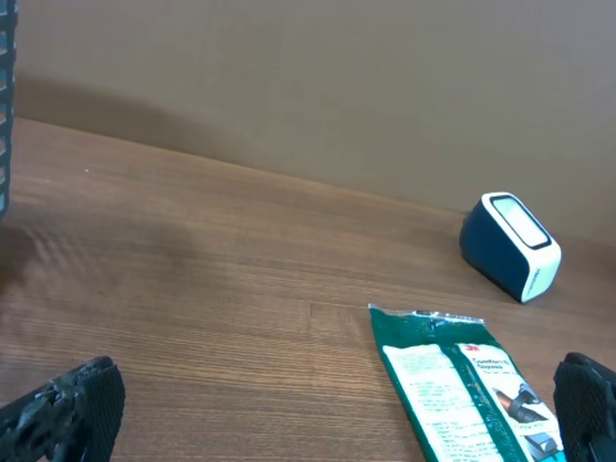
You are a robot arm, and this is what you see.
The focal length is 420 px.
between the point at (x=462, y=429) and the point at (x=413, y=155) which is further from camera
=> the point at (x=413, y=155)
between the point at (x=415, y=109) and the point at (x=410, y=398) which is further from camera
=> the point at (x=415, y=109)
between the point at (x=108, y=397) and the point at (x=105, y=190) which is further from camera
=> the point at (x=105, y=190)
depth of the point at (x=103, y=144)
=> 22.4 inches
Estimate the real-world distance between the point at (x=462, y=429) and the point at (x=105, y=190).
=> 16.5 inches
